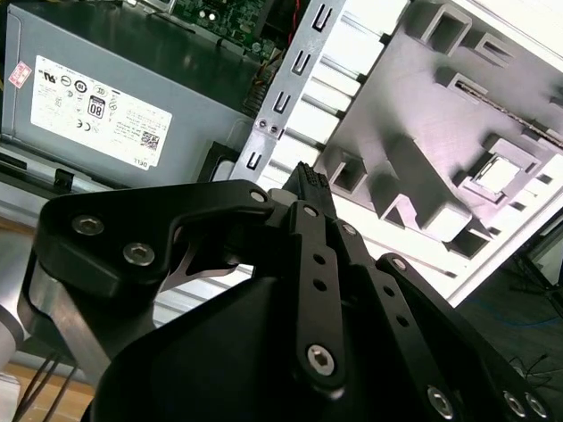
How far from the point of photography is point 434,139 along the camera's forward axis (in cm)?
36.6

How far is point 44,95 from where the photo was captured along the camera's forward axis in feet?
0.660

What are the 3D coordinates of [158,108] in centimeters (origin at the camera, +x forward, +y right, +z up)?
(20.3, -7.1, 6.0)

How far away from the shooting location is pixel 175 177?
227 mm

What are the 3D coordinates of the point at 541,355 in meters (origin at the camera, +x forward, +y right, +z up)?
(1.851, 1.373, -0.765)

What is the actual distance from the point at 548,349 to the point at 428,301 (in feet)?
7.514

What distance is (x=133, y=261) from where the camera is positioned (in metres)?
0.073

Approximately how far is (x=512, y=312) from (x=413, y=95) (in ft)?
5.786

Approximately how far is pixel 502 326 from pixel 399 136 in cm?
180.5

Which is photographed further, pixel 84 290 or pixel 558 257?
pixel 558 257

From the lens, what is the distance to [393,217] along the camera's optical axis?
15.27 inches

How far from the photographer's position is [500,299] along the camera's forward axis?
64.14 inches

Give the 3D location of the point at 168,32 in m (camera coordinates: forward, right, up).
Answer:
(0.278, -0.090, 0.142)

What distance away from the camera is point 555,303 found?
3.687ft

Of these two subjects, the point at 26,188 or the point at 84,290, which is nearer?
the point at 84,290

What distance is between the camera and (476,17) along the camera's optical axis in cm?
30.4

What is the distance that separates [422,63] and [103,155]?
0.934 feet

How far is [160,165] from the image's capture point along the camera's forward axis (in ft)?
0.730

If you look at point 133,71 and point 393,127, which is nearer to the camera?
point 133,71

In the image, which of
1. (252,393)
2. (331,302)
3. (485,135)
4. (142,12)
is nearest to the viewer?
(252,393)

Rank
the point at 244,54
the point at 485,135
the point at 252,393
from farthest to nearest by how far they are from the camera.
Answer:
the point at 485,135
the point at 244,54
the point at 252,393

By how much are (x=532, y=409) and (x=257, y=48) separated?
1.027 ft

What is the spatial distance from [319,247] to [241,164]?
11.6 cm
